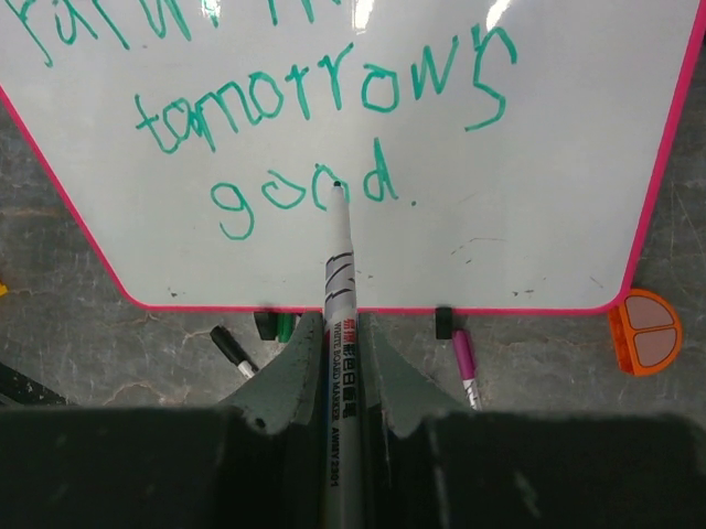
Question: Which one is less deep in the scene, pixel <469, 96> or pixel <342, 269>? Return JSON.
Answer: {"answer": "pixel <342, 269>"}

Question: Find the distance between pixel <565, 82> and the camera. Answer in meters. Return JSON.
Answer: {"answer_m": 0.255}

Question: How far does pixel <195, 222> lie from the point of view of this shot in meters? Return JSON.
Answer: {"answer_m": 0.364}

Question: If you stretched a string from pixel <92, 135> straight to pixel <342, 269>, how long would it be in meters? Return JSON.
Answer: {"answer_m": 0.270}

Question: Which has the larger distance to the camera, pixel <66, 24> or pixel <92, 135>? Return JSON.
Answer: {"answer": "pixel <92, 135>"}

Question: Looking at this photo, what's the depth of pixel <496, 52> in meters? Return JSON.
Answer: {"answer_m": 0.251}

Question: Please give distance of pixel <195, 222> from pixel <66, 24>. Answer in meters. Return JSON.
Answer: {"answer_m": 0.147}

